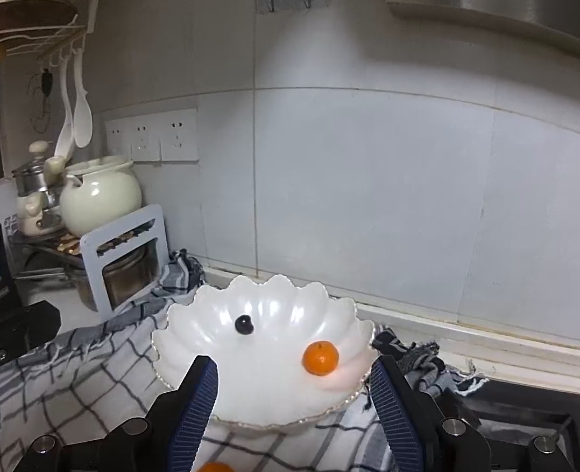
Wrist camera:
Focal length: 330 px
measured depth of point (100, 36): 533 millimetres
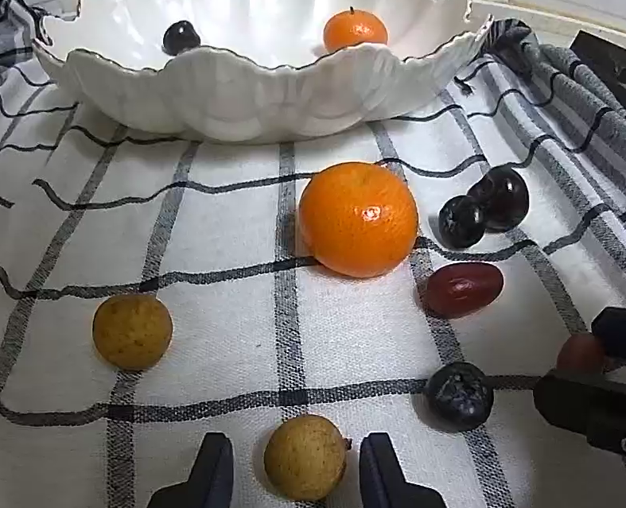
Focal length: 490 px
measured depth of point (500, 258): 195 millimetres
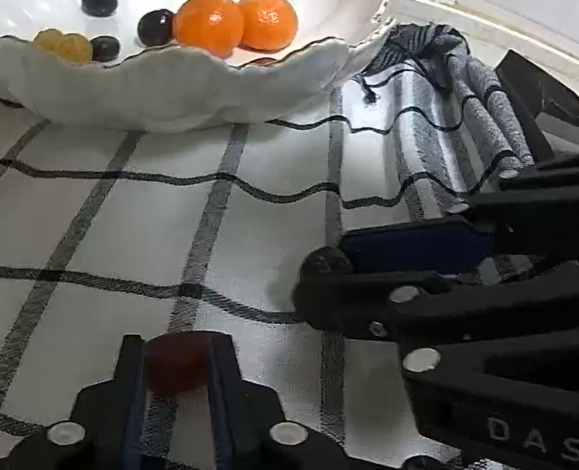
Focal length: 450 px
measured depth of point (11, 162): 182 millimetres
